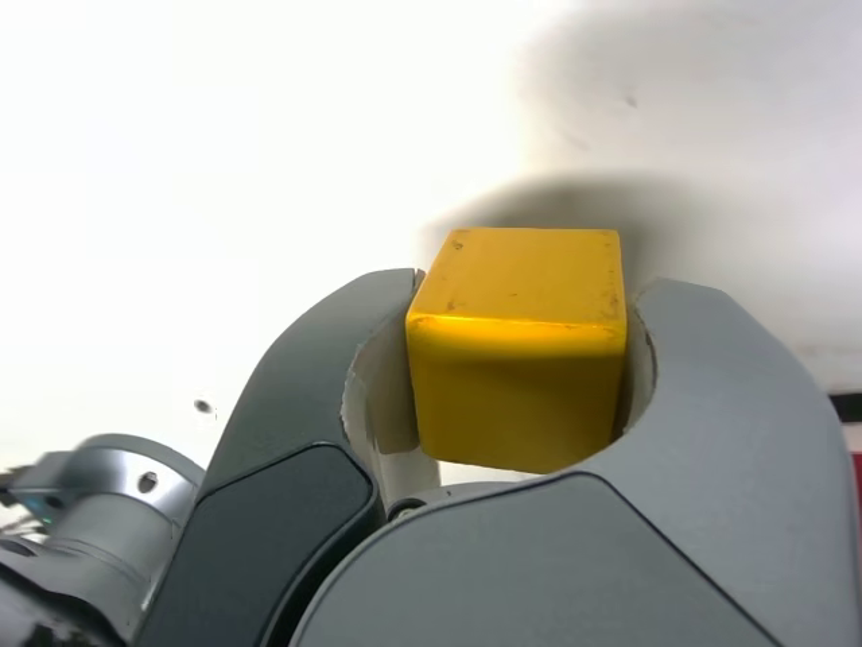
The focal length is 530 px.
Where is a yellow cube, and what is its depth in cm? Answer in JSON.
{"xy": [516, 316], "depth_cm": 9.3}
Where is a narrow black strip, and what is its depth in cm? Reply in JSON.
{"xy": [849, 403], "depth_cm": 21.3}
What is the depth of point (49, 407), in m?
0.299
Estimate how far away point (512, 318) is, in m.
0.093
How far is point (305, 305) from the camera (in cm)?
23.0
